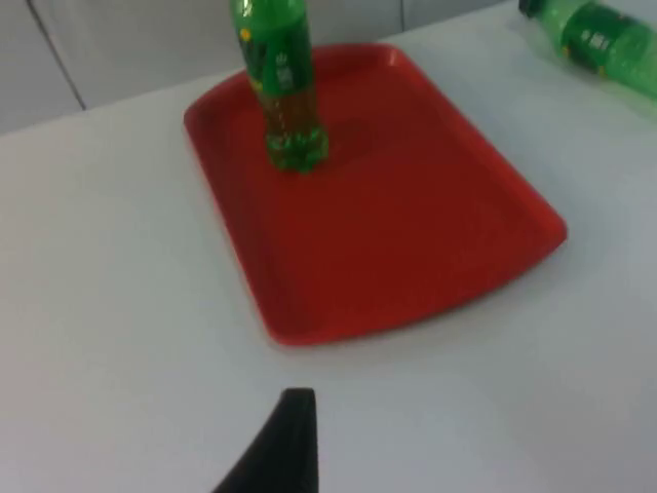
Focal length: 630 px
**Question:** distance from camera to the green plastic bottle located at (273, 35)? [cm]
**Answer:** 48.6 centimetres

